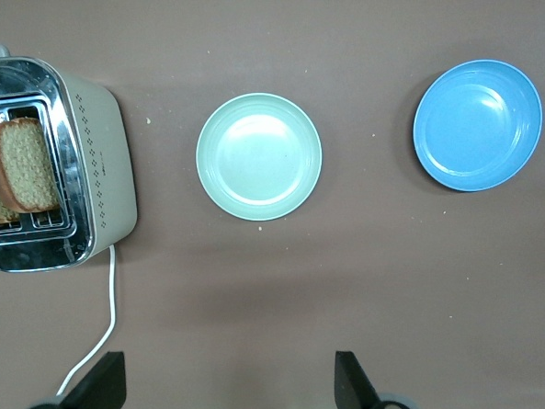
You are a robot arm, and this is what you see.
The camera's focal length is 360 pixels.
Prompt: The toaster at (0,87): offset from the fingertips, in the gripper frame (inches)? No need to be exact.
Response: left by 11 in, up by 8 in and forward by 10 in

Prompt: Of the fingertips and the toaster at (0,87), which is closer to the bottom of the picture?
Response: the fingertips

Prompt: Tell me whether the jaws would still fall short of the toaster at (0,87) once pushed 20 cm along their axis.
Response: yes

